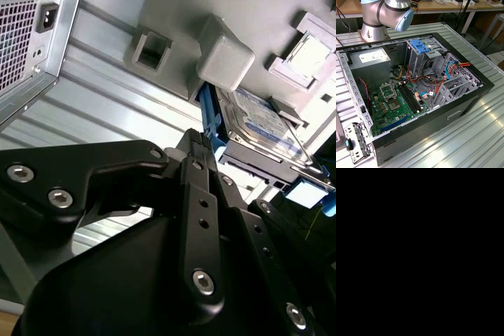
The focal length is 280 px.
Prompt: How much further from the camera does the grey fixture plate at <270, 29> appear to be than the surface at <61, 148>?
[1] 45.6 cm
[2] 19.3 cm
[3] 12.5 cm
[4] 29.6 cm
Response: 2

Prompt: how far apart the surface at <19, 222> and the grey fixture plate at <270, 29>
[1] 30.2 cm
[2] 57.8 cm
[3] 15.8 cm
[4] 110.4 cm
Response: 1

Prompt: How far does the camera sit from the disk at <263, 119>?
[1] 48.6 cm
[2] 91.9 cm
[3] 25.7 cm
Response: 3

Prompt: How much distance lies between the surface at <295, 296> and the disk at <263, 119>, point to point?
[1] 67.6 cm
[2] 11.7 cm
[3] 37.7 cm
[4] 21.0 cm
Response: 4

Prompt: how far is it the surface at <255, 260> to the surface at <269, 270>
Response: 0.5 cm.

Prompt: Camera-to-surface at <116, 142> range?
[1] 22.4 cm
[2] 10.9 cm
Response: 2

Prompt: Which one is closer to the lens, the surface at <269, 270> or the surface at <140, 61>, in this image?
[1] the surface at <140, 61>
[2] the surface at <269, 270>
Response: 2

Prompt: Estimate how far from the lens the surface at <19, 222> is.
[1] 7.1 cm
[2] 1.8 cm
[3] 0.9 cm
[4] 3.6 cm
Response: 1

